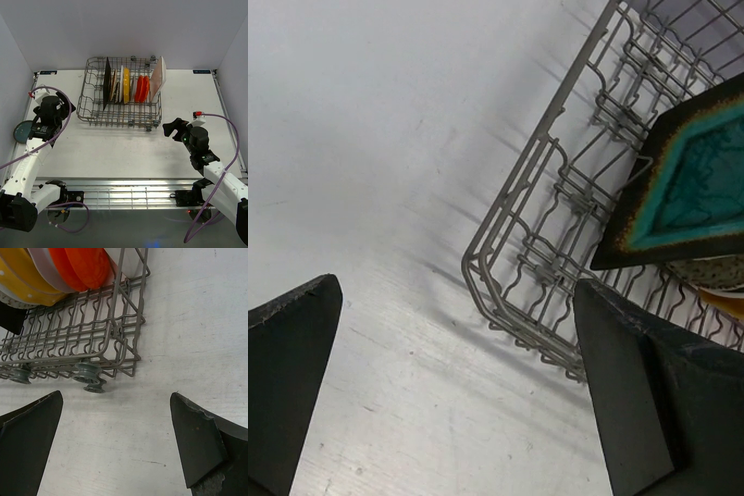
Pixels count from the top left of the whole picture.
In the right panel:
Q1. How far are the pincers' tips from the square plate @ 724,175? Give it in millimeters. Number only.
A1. 298

